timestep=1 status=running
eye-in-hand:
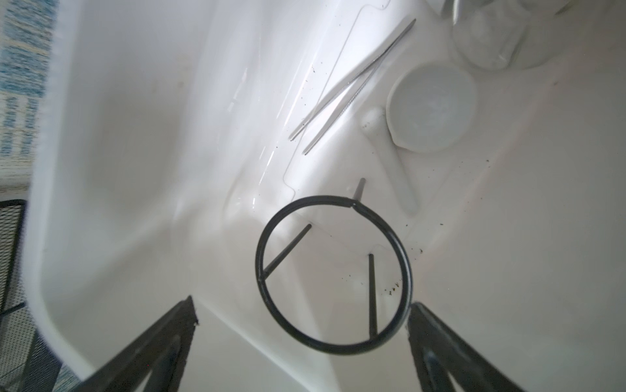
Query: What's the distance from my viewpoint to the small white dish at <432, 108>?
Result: 0.173 m
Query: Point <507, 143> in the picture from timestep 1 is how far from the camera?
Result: 0.184 m
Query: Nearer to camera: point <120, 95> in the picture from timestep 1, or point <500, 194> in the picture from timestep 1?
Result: Point <120, 95> in the picture from timestep 1
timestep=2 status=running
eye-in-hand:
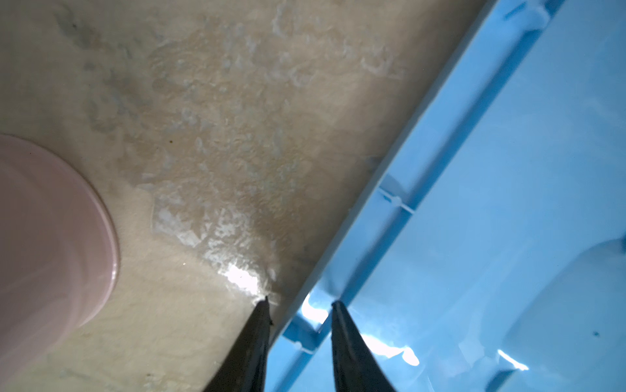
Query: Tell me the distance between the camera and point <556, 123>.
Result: 0.083 m
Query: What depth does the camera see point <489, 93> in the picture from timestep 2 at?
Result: 0.082 m
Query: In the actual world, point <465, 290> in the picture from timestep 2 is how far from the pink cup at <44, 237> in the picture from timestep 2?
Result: 0.166 m
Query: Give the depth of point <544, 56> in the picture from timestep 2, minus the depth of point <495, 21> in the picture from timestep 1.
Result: -0.058 m
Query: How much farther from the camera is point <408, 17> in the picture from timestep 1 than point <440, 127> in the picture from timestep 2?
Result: 0.102 m
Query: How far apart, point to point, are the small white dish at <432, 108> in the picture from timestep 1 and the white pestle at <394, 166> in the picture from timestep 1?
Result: 0.052 m
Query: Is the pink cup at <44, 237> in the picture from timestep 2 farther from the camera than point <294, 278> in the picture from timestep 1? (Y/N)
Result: N
